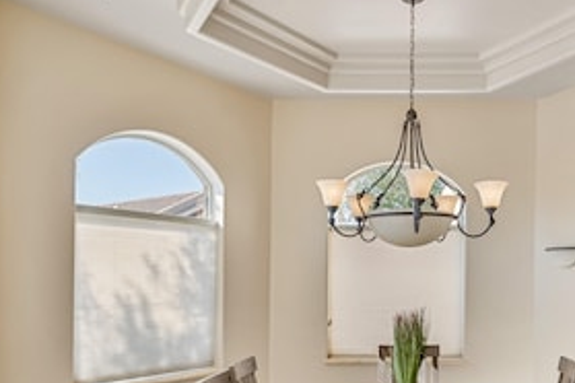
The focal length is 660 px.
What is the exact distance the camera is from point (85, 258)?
407cm

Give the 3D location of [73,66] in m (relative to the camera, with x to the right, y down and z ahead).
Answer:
(-1.16, -0.67, 4.06)

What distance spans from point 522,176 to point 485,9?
5.12ft

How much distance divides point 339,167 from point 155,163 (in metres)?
1.36

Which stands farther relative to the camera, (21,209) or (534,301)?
(534,301)

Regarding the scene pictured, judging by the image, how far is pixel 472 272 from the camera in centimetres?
483

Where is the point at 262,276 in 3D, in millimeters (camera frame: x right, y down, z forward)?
(-173, 659, 5021)

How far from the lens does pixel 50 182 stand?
3.88 metres

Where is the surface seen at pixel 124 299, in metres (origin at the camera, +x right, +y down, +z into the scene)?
(-0.99, 0.69, 4.22)

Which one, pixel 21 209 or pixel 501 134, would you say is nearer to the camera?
pixel 21 209

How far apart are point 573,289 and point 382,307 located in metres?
1.45

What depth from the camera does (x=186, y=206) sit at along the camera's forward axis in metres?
4.72

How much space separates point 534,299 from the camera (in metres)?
4.72

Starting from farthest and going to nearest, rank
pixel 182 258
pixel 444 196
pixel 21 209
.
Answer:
pixel 182 258, pixel 21 209, pixel 444 196

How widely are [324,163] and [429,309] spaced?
54.7 inches

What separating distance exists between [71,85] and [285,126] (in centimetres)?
168

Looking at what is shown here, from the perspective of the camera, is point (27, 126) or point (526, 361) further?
point (526, 361)

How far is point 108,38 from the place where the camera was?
424 centimetres

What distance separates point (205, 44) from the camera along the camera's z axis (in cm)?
421

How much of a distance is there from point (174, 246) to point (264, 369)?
1.21m

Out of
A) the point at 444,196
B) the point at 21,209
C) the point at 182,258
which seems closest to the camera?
the point at 444,196

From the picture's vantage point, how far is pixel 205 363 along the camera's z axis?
4.59 m

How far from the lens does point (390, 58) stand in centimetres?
469
